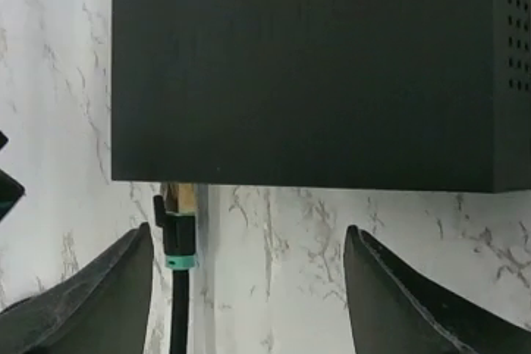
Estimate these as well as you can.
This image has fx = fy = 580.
The side offset from the fingertips to the black switch box at column 321, row 18 works out to 21 millimetres to the right.
